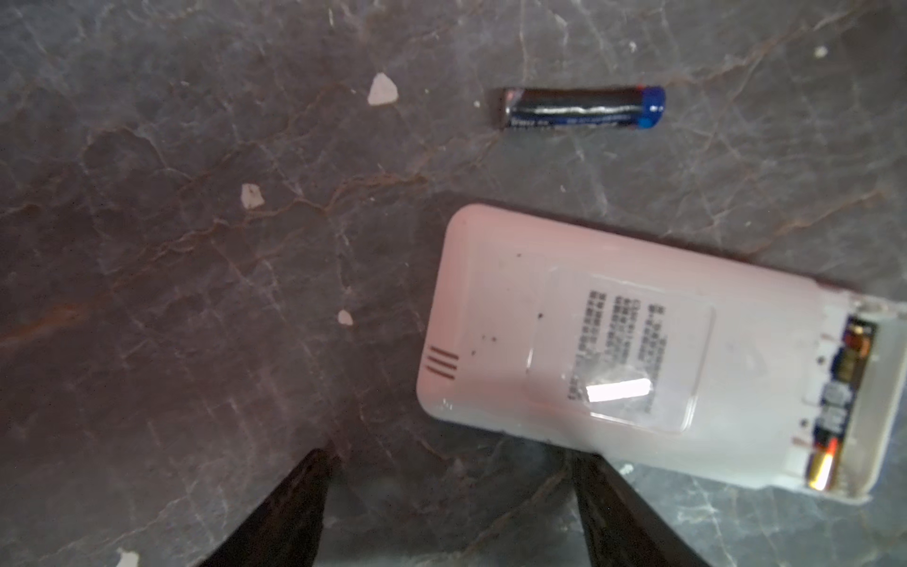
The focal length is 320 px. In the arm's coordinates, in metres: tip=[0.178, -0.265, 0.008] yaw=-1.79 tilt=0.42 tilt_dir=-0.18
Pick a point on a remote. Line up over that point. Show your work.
Remote: at (638, 353)
Spot straight below the gripper: (447, 458)
Error right in the picture ≈ 0.047 m
Error up in the picture ≈ 0.035 m
Picture right, in the arm's axes = (cos(yaw), sin(yaw)) = (cos(-1.79), sin(-1.79)) = (-0.217, -0.976)
Picture up, in the arm's axes = (-sin(yaw), cos(yaw)) = (0.976, -0.217)
Move = error right × picture right + error up × picture up = 0.047 × (-0.217, -0.976) + 0.035 × (0.976, -0.217) = (0.024, -0.053) m
Target = tip + move = (0.178, -0.265) + (0.024, -0.053) = (0.202, -0.318) m
Distance to move = √(0.024² + (-0.053)²) = 0.058 m
Already lined up (within 0.02 m)? 0.058 ≥ 0.02, so no
